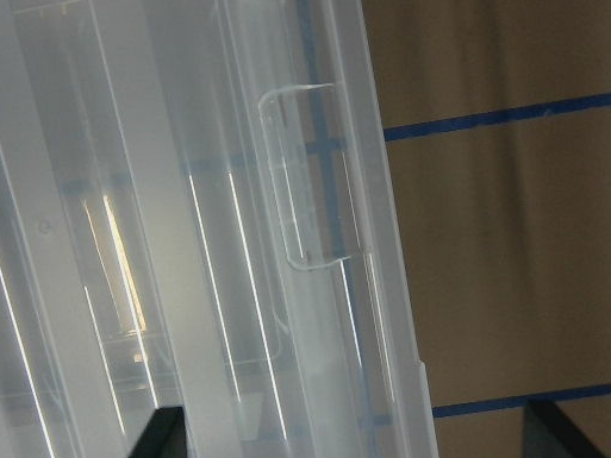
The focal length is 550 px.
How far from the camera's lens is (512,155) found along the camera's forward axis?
0.431 meters

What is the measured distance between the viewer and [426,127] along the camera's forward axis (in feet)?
1.409

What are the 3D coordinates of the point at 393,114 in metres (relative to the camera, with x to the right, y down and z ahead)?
(0.068, -0.089, 0.428)

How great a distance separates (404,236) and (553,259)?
122mm

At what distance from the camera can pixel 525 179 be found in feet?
1.425

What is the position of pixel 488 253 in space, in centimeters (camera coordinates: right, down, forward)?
(14.8, 2.0, 44.8)

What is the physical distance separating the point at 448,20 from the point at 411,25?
28 mm

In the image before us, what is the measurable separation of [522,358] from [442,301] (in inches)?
3.33

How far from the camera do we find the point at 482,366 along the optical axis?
46.7 cm

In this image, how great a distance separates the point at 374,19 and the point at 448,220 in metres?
0.167

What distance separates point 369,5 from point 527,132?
156mm

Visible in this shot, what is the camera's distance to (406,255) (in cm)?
45.0

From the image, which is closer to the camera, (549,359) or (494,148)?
(494,148)

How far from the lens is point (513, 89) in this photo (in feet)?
1.382

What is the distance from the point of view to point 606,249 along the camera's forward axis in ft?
1.454

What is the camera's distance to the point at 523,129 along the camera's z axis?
427 mm

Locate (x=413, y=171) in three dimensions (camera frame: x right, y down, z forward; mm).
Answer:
(86, -45, 437)

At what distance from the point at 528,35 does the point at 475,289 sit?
202 mm

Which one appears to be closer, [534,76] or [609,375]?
[534,76]

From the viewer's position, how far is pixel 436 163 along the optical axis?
17.11 inches

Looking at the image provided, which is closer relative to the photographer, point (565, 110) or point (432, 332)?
point (565, 110)
